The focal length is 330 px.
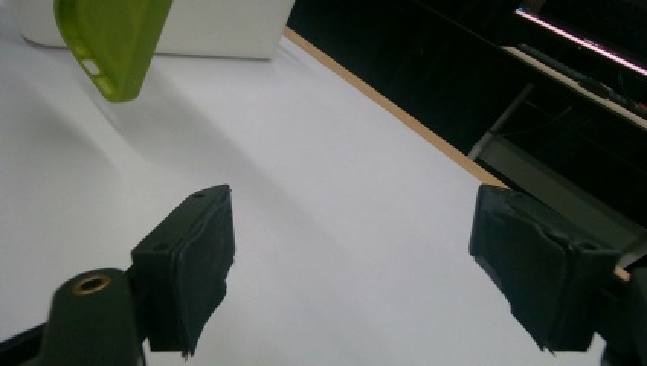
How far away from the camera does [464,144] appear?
199.6 cm

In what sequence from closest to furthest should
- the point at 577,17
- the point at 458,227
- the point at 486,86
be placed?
the point at 458,227, the point at 577,17, the point at 486,86

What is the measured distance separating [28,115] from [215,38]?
207 millimetres

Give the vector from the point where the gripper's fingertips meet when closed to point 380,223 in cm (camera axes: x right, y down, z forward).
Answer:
(4.1, 2.5, 17.1)

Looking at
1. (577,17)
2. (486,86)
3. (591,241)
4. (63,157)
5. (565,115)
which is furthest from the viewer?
(486,86)

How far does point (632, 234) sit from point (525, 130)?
0.63m

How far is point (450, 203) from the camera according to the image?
35.4cm

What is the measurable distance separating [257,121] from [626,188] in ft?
6.42

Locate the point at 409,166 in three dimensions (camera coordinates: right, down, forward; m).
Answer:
(0.100, -0.020, 0.379)

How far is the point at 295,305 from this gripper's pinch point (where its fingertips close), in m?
0.11

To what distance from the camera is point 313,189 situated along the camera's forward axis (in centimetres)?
28.2

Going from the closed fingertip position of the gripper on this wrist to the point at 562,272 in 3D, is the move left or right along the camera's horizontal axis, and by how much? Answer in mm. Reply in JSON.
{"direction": "right", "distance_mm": 36}

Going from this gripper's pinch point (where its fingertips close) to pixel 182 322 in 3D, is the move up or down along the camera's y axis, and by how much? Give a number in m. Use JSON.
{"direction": "down", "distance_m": 0.020}

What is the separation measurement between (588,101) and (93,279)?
120.1cm

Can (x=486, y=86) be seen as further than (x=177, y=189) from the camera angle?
Yes

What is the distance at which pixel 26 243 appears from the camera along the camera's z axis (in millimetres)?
163

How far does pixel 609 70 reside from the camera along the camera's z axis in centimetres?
129.9

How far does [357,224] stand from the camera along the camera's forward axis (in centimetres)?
27.0

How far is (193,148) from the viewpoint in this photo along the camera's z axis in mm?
262

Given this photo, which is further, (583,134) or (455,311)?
(583,134)

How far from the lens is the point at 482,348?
0.23m

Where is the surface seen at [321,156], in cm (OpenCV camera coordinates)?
(-0.1, -2.7, 32.5)

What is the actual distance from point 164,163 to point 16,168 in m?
0.08

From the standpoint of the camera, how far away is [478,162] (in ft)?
5.74

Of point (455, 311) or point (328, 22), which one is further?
point (328, 22)

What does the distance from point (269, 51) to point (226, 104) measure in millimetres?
145

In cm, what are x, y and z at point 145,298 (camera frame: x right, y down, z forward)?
(-3.5, 2.2, 6.4)
